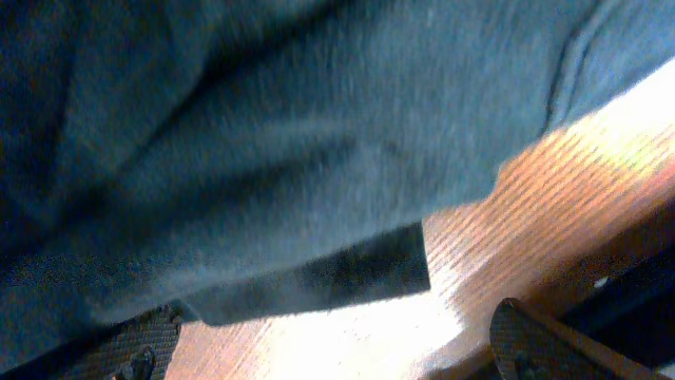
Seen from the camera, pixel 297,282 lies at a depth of 10.7 cm.
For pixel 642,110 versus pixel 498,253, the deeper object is pixel 498,253.
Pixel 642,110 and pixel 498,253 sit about 5.4 cm from each other.
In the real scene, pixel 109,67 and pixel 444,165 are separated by 8.4 cm, point to point.
